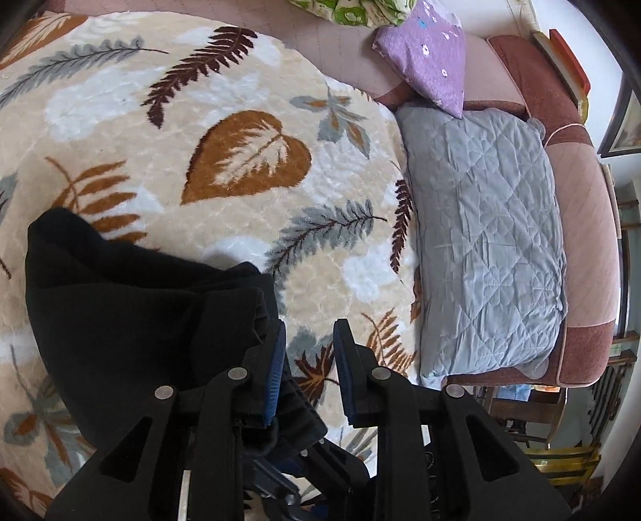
Query: What's the camera's distance to the black pants seen at (120,301)?
(A) 23 centimeters
(B) 13 centimeters
Result: (B) 13 centimeters
Query: Which is closest to the camera between the grey quilted pillow seen at (480,240) and the cream leaf-patterned blanket seen at (200,120)?
(A) the cream leaf-patterned blanket
(B) the grey quilted pillow
Result: (A) the cream leaf-patterned blanket
Query: Which has more distance from the camera: the spot at (406,449) or the spot at (333,215)?
(A) the spot at (333,215)
(B) the spot at (406,449)
Result: (A) the spot at (333,215)
Query: How much farther from the viewer is the spot at (449,175) than the spot at (121,301)?
(A) 43 centimeters
(B) 25 centimeters
Result: (B) 25 centimeters
Query: Order the spot at (244,241) and the spot at (117,283) by distance to the camera: which is closest?
(A) the spot at (244,241)
(B) the spot at (117,283)
Result: (B) the spot at (117,283)
Query: Need depth of the spot at (298,59) from the camera.
(A) 29 centimeters
(B) 58 centimeters
(C) 117 centimeters
(D) 238 centimeters
Result: (A) 29 centimeters
Query: In three-dimensional space, how far apart are the cream leaf-patterned blanket seen at (200,120) and the spot at (333,215)?
(A) 19 centimeters
(B) 12 centimeters
(C) 32 centimeters
(D) 7 centimeters
Result: (A) 19 centimeters
Query: how far is the grey quilted pillow seen at (480,240) from the black pants seen at (120,301) in real life
(A) 50 centimeters
(B) 29 centimeters
Result: (A) 50 centimeters
